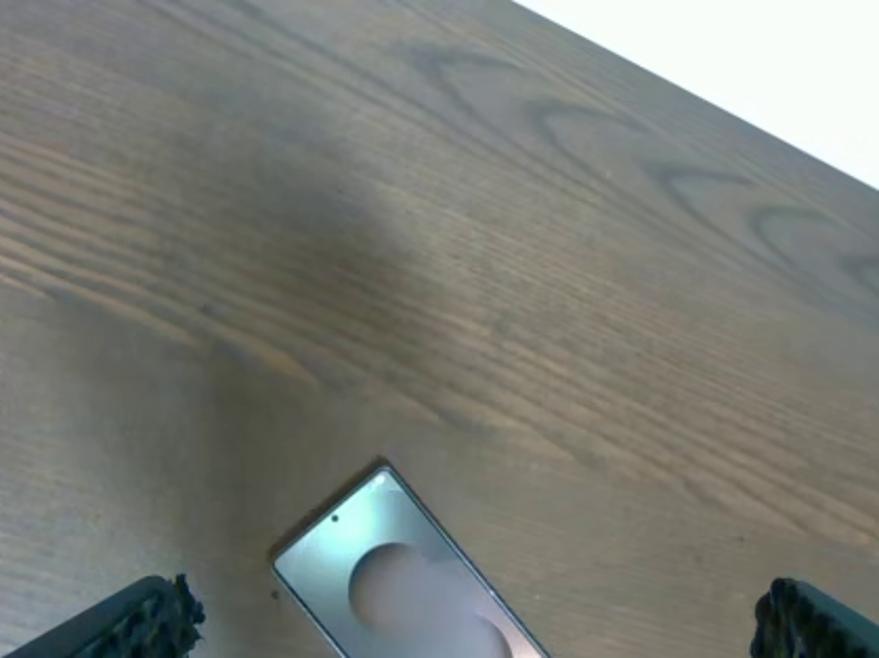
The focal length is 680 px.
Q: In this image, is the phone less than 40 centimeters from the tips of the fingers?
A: Yes
